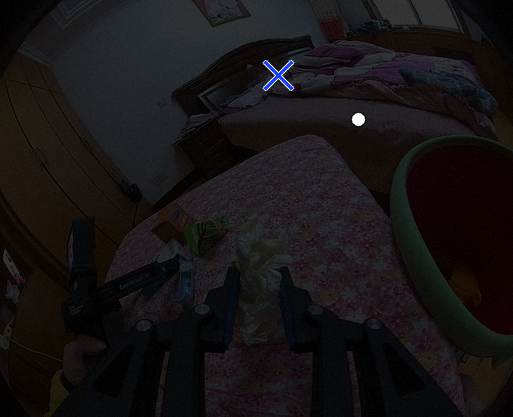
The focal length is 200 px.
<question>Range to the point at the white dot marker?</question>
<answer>540 mm</answer>
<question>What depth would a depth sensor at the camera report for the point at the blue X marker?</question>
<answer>1758 mm</answer>
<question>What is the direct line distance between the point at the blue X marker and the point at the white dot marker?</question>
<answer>1789 mm</answer>
